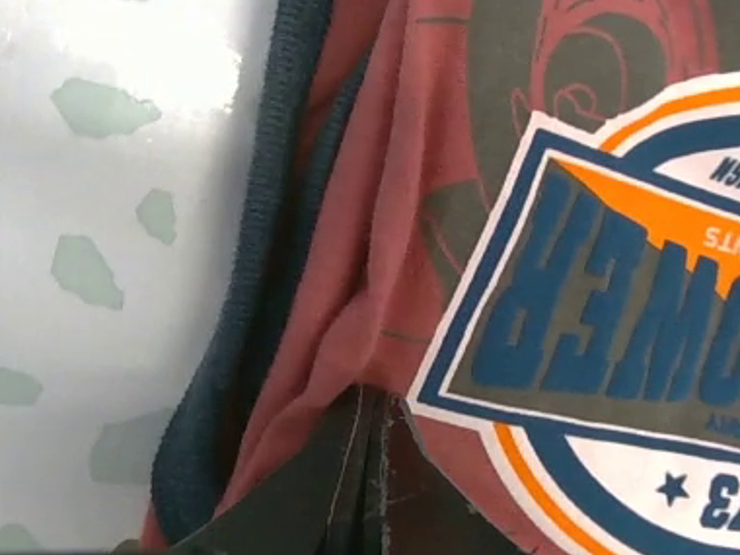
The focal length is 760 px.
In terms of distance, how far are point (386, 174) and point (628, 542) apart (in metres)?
0.101

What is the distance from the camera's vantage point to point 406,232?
13.4cm

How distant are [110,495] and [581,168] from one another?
11.0 centimetres

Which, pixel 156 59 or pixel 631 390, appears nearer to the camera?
pixel 156 59

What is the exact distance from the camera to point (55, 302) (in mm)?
139

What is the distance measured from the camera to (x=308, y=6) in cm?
14.0

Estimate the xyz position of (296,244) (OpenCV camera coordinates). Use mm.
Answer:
(-14, -6, 146)

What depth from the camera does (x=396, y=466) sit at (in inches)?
4.00

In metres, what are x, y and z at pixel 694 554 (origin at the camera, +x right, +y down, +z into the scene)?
(0.076, 0.065, 0.173)

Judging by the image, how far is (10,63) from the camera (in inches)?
5.08

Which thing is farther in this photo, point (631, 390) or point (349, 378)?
point (631, 390)

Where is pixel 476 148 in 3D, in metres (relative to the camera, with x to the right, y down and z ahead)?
(0.019, -0.023, 0.136)

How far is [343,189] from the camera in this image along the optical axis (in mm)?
136

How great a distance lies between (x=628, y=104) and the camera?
144 mm

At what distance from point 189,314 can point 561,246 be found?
73 millimetres

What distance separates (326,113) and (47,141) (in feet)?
0.162

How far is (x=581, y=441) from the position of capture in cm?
15.8

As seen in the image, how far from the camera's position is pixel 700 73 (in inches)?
5.77

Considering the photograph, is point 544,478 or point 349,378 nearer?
point 349,378

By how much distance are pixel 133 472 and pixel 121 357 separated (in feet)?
0.076

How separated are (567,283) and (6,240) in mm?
103
